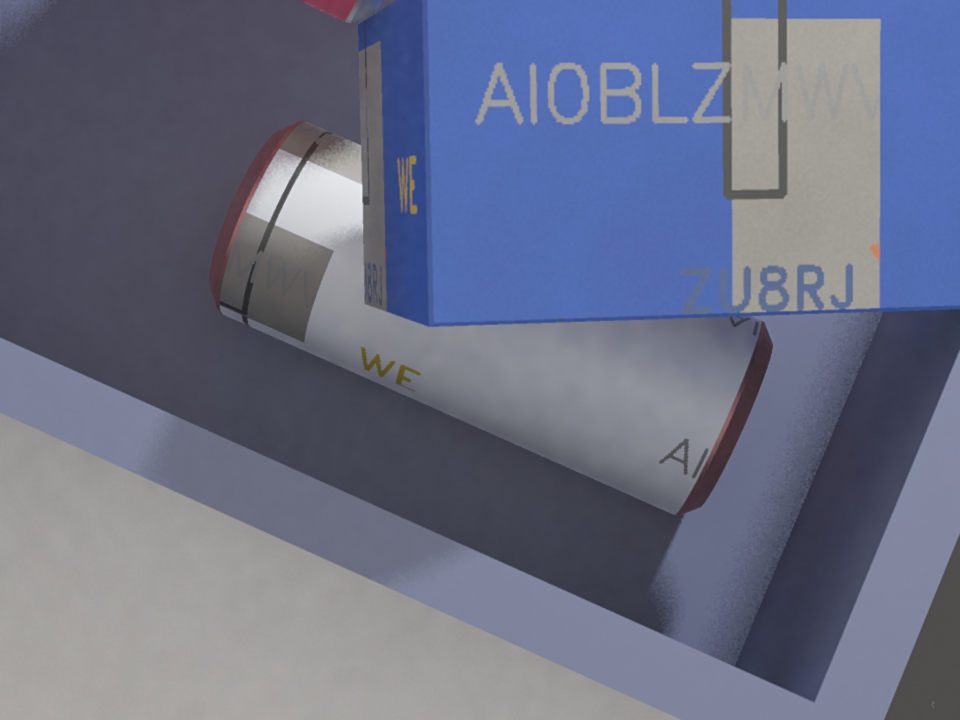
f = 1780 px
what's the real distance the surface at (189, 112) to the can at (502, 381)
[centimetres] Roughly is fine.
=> ~12 cm
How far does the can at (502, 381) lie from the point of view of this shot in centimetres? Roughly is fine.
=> ~43 cm
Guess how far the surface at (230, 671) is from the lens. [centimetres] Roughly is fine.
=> ~47 cm
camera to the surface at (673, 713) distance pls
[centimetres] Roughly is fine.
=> ~35 cm
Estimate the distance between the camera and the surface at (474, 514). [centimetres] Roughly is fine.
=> ~47 cm
